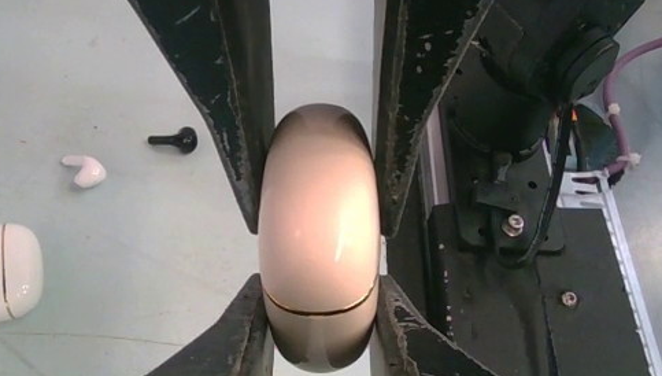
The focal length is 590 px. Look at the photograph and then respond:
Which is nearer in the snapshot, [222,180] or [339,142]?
[339,142]

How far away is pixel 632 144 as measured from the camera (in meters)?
0.441

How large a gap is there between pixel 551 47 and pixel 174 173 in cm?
23.0

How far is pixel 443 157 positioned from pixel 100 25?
267 mm

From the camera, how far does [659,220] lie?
402 millimetres

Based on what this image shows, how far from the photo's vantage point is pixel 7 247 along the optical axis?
30.2cm

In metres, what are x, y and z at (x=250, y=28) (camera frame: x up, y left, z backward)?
(0.027, 0.014, -0.102)

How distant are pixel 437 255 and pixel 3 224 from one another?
0.806ft

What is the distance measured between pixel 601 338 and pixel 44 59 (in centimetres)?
40.4

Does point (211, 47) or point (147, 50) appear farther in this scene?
point (147, 50)

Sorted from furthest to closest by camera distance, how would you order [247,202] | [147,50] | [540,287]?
[147,50]
[540,287]
[247,202]

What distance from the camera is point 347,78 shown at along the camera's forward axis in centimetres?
44.2

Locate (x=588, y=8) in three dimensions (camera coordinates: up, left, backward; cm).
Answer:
(8.7, -12.5, -28.7)

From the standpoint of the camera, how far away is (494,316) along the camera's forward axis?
34.0cm

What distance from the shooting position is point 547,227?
1.188ft

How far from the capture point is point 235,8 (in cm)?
9.4

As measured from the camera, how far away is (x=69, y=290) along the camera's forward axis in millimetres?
318

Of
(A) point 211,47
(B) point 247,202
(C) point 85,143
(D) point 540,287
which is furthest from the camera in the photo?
(C) point 85,143

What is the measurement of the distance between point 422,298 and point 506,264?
0.055 meters

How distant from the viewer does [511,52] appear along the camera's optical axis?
31.8 centimetres

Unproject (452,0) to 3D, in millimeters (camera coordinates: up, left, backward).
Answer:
(28, -18, -89)

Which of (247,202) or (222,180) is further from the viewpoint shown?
(222,180)

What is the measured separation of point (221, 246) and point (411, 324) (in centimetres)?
25.4
